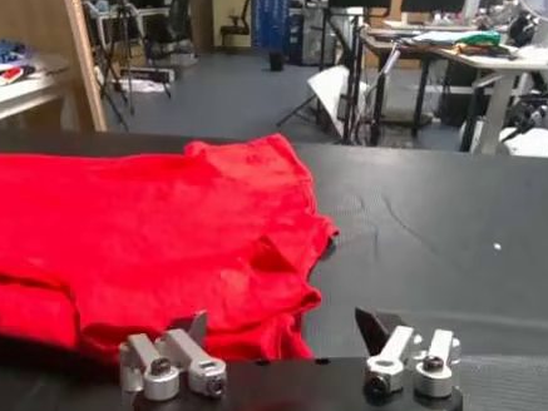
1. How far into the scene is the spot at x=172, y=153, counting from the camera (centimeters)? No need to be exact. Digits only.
56
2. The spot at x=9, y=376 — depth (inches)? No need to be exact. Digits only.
9
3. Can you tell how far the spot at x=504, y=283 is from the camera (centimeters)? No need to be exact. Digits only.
32
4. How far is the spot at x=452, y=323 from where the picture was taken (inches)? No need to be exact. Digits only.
11
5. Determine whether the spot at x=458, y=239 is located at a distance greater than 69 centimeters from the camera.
no
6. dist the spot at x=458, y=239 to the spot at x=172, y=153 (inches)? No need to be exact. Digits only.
15
